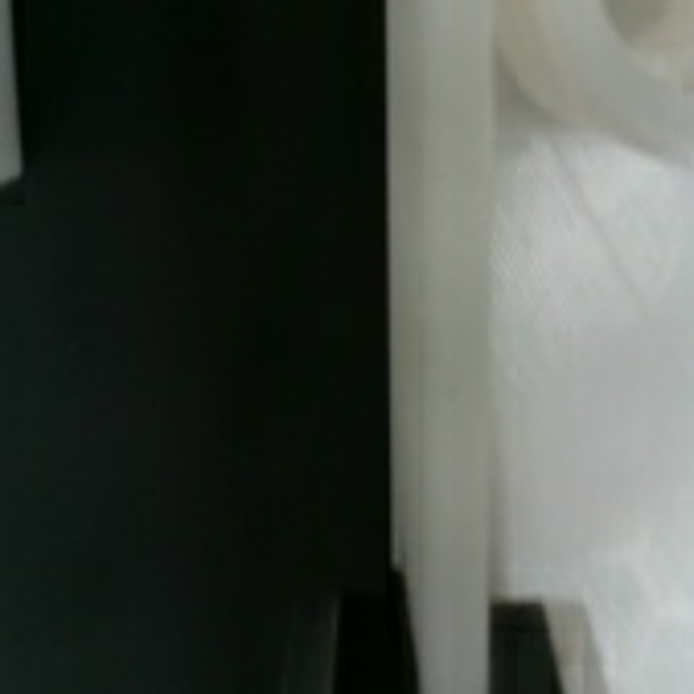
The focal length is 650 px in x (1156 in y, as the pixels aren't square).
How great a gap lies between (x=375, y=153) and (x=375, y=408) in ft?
0.081

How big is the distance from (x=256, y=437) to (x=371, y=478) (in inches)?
0.80

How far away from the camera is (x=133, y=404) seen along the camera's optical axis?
0.112 meters

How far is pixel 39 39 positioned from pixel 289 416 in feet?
0.169

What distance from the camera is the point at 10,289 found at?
0.110 m

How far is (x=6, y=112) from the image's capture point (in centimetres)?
10.5

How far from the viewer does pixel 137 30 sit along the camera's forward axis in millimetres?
103

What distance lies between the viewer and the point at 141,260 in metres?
0.109

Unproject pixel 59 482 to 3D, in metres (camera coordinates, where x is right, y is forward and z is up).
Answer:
(-0.048, 0.114, -0.013)

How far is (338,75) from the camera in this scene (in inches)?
4.09

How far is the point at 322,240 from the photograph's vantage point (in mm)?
108

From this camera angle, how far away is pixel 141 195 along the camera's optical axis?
0.351 feet

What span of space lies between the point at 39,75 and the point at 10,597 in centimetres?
5.1

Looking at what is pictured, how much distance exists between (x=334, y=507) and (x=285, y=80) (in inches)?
1.66

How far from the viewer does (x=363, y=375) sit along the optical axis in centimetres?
11.1

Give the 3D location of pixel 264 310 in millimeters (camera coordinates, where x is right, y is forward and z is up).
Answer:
(-14, 110, 4)

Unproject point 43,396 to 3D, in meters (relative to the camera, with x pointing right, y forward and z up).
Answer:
(-0.050, 0.112, -0.004)
